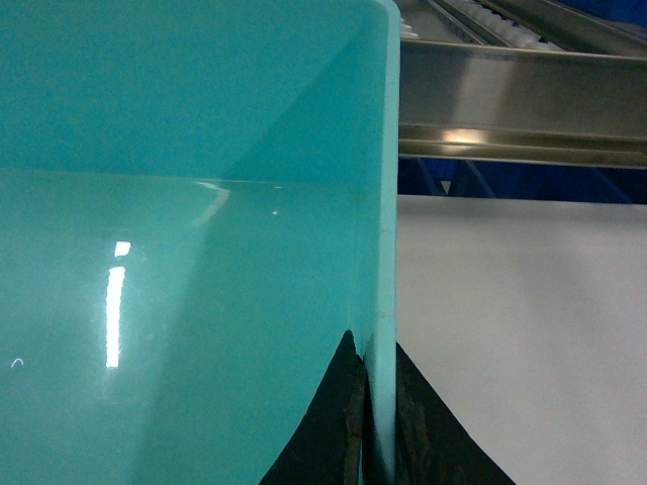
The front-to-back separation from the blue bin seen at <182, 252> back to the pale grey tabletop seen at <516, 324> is 0.17m.
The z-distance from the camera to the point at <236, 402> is 0.17m.
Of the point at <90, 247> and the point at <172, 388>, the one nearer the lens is the point at <172, 388>.
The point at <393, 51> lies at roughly 0.12m from the camera.
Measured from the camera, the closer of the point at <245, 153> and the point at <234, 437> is the point at <234, 437>.
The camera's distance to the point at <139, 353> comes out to 0.18m.
